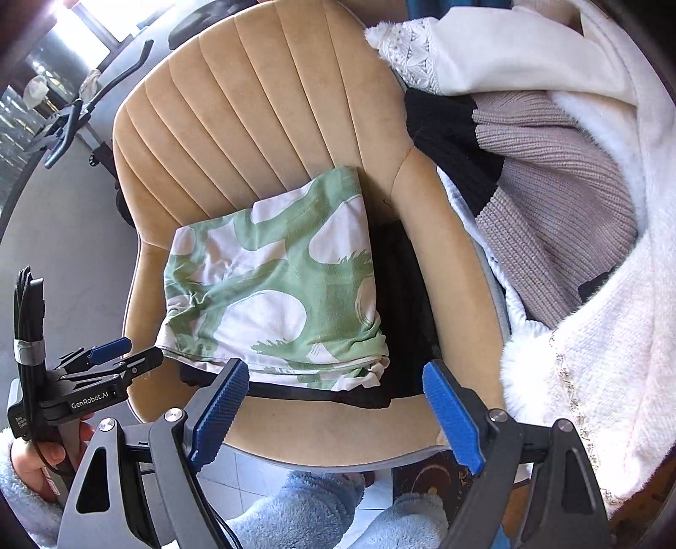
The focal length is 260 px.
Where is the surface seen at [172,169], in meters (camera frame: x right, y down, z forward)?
(-0.226, -0.165, 0.280)

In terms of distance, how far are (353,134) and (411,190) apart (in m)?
0.089

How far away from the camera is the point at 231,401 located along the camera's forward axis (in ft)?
0.295

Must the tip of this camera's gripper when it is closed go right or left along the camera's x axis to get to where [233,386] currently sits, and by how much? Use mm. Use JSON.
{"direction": "left", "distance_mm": 42}

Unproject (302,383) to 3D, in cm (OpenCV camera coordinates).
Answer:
(-3.4, 9.6, 25.0)

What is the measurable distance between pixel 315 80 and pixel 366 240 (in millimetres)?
180

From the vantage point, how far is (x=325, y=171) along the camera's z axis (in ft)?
0.957

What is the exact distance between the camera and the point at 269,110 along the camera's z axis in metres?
0.230

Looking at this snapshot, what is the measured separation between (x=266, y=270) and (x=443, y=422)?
0.827 ft

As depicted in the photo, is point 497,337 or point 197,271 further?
point 197,271

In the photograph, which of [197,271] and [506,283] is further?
[197,271]

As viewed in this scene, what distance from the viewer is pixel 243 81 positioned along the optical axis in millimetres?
199

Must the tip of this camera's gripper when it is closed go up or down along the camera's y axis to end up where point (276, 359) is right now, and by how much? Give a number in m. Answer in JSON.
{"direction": "down", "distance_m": 0.038}

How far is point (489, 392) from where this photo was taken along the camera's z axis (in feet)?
0.515

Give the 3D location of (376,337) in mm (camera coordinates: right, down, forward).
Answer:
(39, 48, 250)

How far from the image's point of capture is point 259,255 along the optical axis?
30.1 centimetres

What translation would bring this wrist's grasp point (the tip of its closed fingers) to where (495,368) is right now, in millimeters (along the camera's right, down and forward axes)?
(115, 21, 30)

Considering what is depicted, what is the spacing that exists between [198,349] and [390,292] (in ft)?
0.795

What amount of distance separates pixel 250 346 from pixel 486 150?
0.975 feet

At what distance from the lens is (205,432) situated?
6.5 centimetres

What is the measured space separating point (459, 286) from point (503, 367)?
76 mm

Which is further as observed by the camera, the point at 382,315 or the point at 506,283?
the point at 382,315

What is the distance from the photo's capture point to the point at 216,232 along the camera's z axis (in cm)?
32.8

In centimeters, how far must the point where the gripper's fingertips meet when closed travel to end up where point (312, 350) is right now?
13.1

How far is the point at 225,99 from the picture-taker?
21.5 centimetres
